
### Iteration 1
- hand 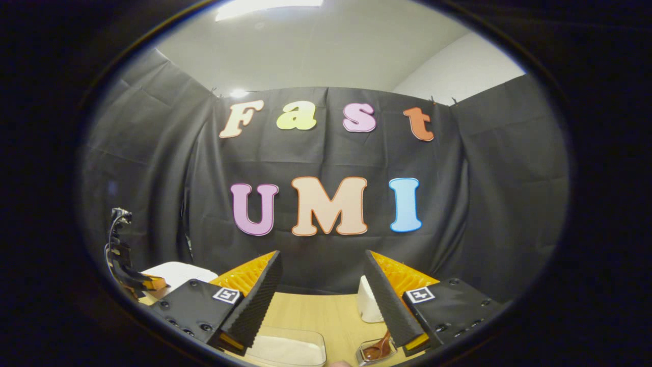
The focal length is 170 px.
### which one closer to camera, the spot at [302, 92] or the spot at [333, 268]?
spot at [333, 268]

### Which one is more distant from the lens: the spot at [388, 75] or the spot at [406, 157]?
spot at [388, 75]

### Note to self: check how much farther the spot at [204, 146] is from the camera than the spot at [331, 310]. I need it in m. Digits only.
0.208


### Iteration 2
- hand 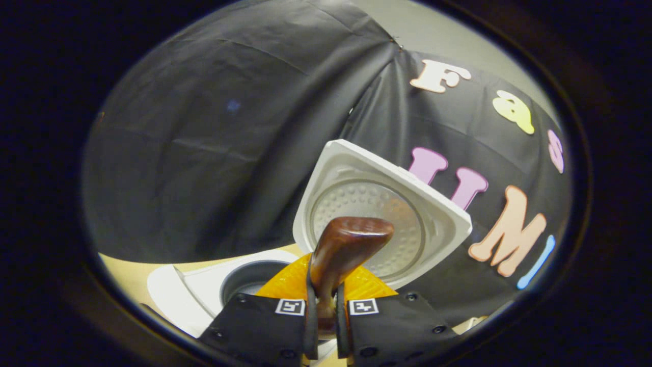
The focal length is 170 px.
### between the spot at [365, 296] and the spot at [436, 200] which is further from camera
spot at [436, 200]

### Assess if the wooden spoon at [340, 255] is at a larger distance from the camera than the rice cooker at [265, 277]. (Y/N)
N

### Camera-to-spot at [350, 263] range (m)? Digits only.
0.073

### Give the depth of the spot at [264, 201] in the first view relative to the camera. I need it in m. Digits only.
0.777


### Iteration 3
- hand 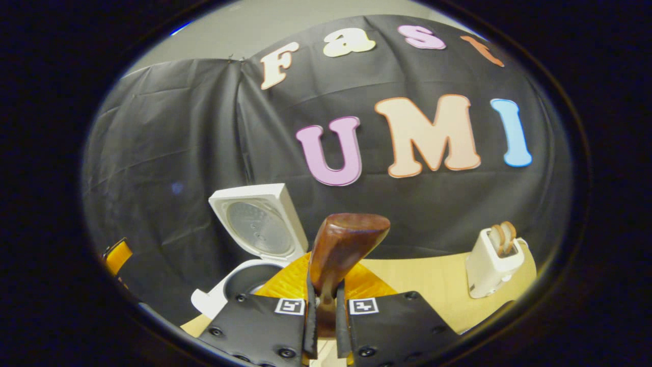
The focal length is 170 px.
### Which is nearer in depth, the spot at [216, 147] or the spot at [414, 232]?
spot at [414, 232]

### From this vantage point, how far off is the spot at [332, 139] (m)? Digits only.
0.628

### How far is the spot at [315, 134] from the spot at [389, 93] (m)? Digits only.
0.358


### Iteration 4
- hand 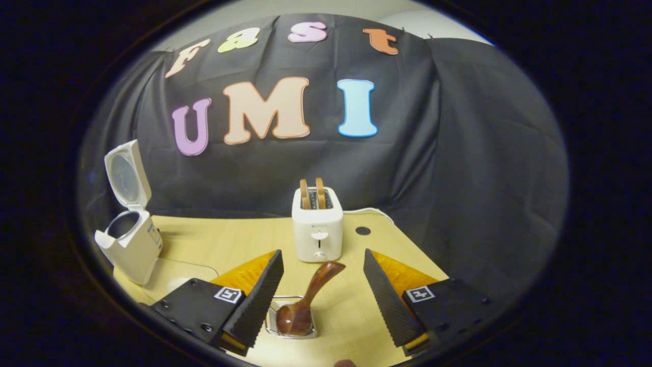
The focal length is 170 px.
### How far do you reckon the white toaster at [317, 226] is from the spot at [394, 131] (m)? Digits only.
0.574

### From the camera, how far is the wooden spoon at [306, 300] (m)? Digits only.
0.188


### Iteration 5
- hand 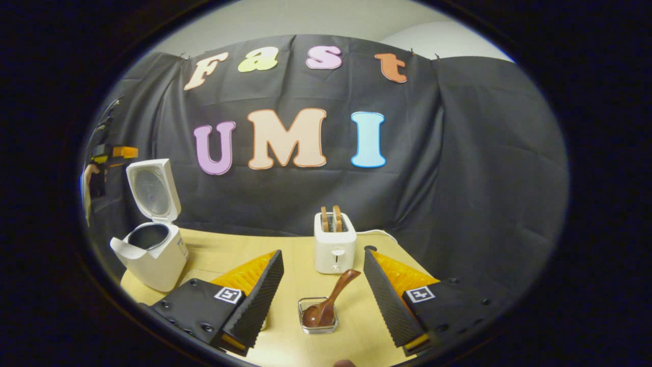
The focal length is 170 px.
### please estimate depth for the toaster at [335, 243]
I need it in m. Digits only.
0.436

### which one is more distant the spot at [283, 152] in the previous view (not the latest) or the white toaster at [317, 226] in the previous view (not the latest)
spot at [283, 152] in the previous view (not the latest)


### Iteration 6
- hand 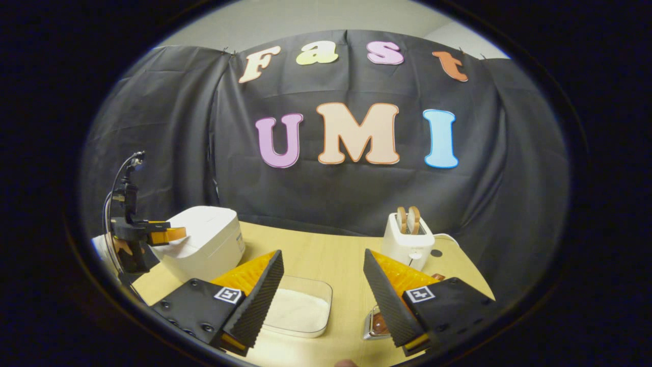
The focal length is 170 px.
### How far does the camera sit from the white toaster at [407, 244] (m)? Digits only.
0.370

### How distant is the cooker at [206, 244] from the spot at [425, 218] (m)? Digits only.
0.839

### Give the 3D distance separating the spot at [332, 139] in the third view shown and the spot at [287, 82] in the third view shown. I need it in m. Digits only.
0.412

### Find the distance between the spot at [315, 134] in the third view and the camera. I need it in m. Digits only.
0.647

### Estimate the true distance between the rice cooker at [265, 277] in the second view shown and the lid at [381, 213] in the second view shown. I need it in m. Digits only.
0.262

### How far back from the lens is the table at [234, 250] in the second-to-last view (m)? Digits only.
0.544

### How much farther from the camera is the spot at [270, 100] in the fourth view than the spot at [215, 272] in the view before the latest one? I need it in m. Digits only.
0.178

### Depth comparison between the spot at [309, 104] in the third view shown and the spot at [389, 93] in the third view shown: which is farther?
spot at [309, 104] in the third view shown

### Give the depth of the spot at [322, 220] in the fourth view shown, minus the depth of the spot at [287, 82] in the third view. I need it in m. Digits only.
-0.266

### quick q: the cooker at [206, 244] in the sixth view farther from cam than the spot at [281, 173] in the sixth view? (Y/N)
N

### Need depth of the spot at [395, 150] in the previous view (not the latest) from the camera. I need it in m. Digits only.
0.756

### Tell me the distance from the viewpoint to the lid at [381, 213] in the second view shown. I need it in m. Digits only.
0.215

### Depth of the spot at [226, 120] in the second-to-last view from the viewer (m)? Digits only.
0.645

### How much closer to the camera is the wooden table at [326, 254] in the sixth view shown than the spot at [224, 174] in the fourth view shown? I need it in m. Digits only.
0.084

